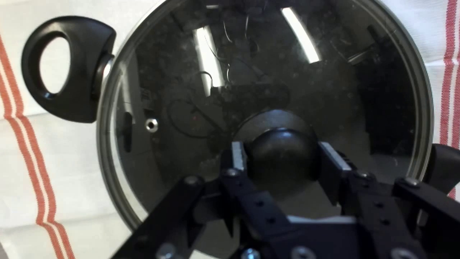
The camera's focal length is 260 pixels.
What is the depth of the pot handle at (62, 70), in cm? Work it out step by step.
Physical size ~ 7.9 cm
Opposite edges: (51, 113), (78, 16)
Size in pixels = sqrt((78 - 51)**2 + (113 - 16)**2) = 101 px
Distance from the camera = focal length * physical size / size in pixels = 260 * 7.9 / 101 = 20.3 cm
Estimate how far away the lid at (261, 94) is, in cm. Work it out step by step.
Physical size ~ 25.2 cm
Opposite edges: (98, 123), (422, 66)
Size in pixels = sqrt((422 - 98)**2 + (123 - 66)**2) = 329 px
Distance from the camera = focal length * physical size / size in pixels = 260 * 25.2 / 329 = 19.9 cm
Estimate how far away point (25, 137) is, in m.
0.334
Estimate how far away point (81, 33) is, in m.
0.196
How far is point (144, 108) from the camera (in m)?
0.203
